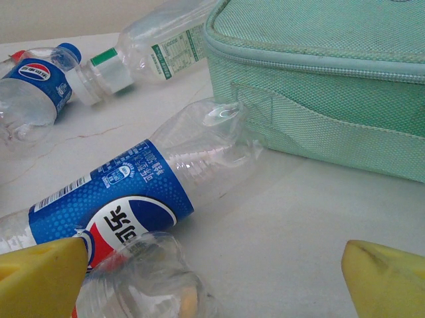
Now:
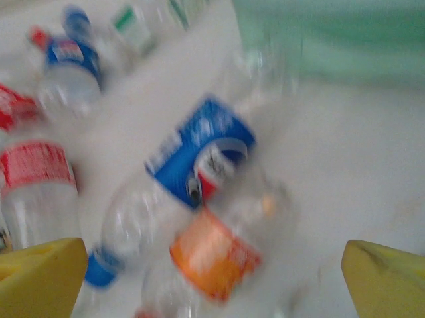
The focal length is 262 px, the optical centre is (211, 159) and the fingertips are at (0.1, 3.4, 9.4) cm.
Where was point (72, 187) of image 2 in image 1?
out of view
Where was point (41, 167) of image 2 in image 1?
out of view
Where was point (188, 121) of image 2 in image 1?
[108, 165]
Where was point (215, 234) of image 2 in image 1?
out of view
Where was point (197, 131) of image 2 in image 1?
[111, 180]
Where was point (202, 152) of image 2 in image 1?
[106, 207]
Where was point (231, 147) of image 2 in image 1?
[148, 210]
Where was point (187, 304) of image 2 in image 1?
out of view
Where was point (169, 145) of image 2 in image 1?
[72, 187]
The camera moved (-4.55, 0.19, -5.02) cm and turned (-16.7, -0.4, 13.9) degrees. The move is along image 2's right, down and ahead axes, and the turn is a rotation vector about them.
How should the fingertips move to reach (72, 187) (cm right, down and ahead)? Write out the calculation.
Same point in image 1: out of view, so can't triangulate
Depth by eye ≈ 25.6 cm
Right of the camera = (x - centre x) * depth / focal length = (72 - 211) * 25.6 / 262 = -13.6 cm
Down from the camera = (y - centre y) * depth / focal length = (187 - 159) * 25.6 / 262 = 2.7 cm
From the fingertips = (right, down, depth) - fingertips = (-13.6, 2.7, 25.6) - (0.1, 3.4, 9.4) = (-13.7, -0.7, 16.2) cm
Between the fingers? no
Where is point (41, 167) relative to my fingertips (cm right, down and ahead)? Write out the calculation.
Same point in image 1: out of view, so can't triangulate
Depth by eye ≈ 23.7 cm
Right of the camera = (x - centre x) * depth / focal length = (41 - 211) * 23.7 / 262 = -15.4 cm
Down from the camera = (y - centre y) * depth / focal length = (167 - 159) * 23.7 / 262 = 0.7 cm
From the fingertips = (right, down, depth) - fingertips = (-15.4, 0.7, 23.7) - (0.1, 3.4, 9.4) = (-15.5, -2.7, 14.3) cm
Between the fingers? no
